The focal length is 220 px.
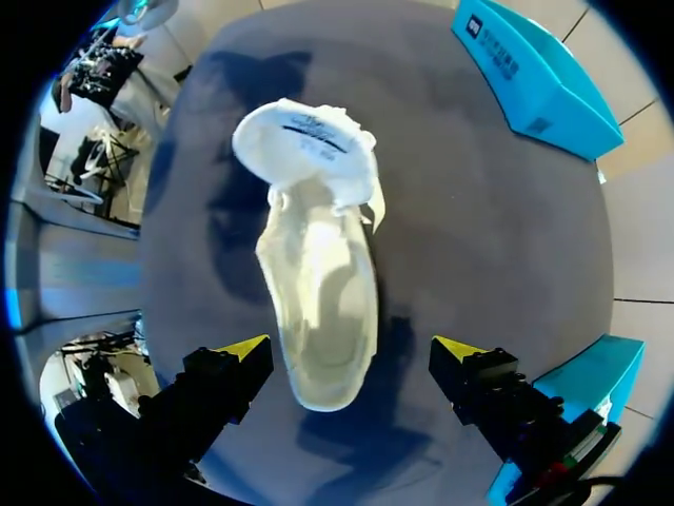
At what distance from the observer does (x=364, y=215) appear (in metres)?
0.246

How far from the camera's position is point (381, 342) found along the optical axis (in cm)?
23.6

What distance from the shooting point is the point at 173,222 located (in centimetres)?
25.0

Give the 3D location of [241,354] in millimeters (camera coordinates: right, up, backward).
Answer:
(-46, -40, -79)

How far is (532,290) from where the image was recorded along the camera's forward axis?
9.25 inches

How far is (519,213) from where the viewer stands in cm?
24.2

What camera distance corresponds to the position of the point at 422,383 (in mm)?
231

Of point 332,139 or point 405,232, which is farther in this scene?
point 405,232

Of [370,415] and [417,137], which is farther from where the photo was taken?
[417,137]

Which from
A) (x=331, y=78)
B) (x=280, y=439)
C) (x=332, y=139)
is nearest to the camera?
(x=332, y=139)

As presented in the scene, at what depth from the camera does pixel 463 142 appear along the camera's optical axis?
25.0 centimetres

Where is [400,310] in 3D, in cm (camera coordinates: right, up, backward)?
(5.4, -5.7, -23.8)

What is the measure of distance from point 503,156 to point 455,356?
0.315 meters

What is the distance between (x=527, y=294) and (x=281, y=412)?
1.211 feet

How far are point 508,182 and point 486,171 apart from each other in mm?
40

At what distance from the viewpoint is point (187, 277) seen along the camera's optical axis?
24.4 centimetres

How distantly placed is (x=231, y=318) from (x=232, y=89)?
38.3cm
